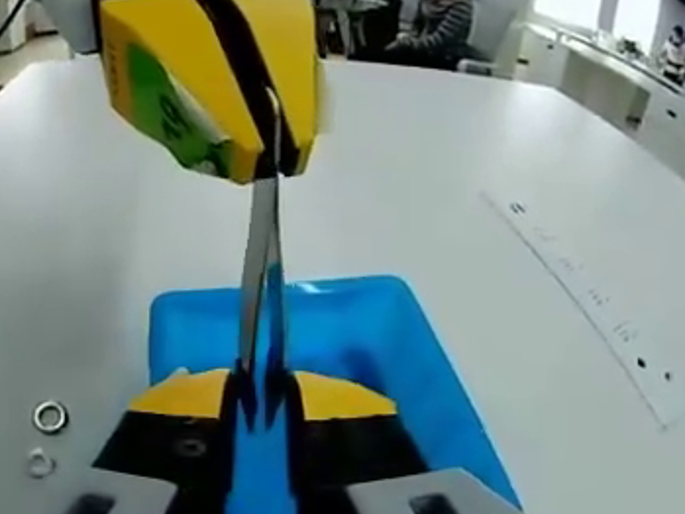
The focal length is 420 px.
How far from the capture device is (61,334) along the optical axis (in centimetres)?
19.1

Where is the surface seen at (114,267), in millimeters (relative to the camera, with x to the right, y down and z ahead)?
(-145, 11, 239)

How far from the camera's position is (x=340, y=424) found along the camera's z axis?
0.089 m

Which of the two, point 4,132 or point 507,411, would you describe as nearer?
point 507,411

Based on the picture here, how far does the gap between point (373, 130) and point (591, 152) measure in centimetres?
40.6

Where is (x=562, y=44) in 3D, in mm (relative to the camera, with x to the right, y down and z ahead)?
(1656, -1397, 2388)

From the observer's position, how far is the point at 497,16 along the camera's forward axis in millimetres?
1889

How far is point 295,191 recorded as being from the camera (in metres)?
0.347

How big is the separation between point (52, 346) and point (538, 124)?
0.729 m

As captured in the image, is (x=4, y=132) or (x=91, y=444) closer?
(x=91, y=444)

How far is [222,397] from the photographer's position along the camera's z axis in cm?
9.6

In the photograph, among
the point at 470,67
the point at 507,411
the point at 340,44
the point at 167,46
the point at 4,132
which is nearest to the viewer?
the point at 167,46

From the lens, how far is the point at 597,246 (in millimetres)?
370

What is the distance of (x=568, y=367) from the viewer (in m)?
0.247

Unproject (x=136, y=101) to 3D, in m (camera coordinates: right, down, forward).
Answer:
(-0.041, -0.031, 0.072)

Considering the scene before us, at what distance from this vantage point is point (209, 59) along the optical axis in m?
0.064

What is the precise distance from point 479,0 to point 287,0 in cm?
230.9

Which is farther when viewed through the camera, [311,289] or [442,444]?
[311,289]

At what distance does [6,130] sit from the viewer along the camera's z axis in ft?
1.098

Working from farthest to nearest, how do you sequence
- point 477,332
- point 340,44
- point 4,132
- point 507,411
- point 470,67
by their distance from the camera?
point 340,44 > point 470,67 > point 4,132 > point 477,332 > point 507,411

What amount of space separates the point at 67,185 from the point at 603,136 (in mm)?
881

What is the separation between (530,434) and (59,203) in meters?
0.367

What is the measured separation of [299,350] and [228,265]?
0.278 ft
